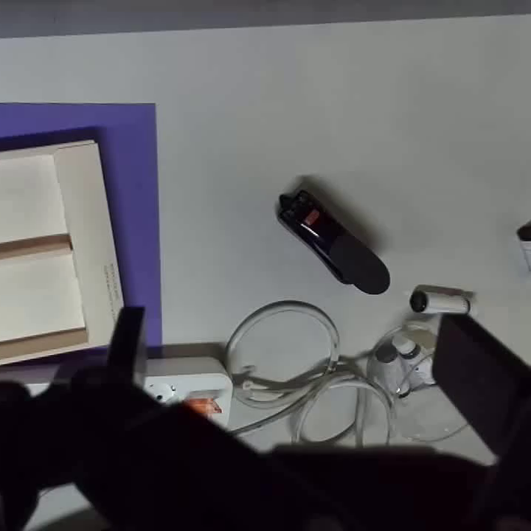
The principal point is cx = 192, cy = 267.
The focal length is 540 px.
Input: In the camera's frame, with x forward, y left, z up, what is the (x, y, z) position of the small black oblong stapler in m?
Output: [0.505, -0.131, 0.023]
